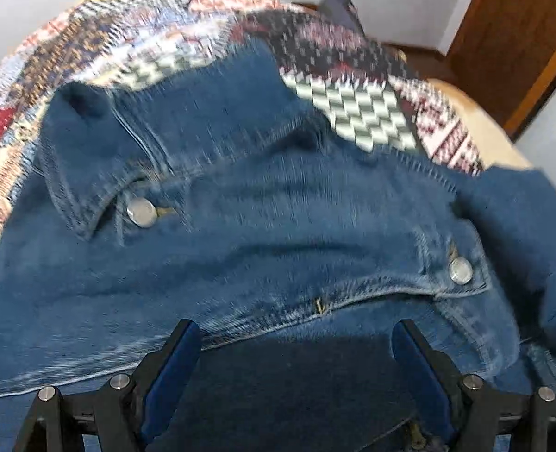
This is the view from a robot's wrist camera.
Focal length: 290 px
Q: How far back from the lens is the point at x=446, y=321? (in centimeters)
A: About 13.6 cm.
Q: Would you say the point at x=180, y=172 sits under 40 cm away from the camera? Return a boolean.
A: True
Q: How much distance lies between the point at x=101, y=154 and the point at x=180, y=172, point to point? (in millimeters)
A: About 54 mm.
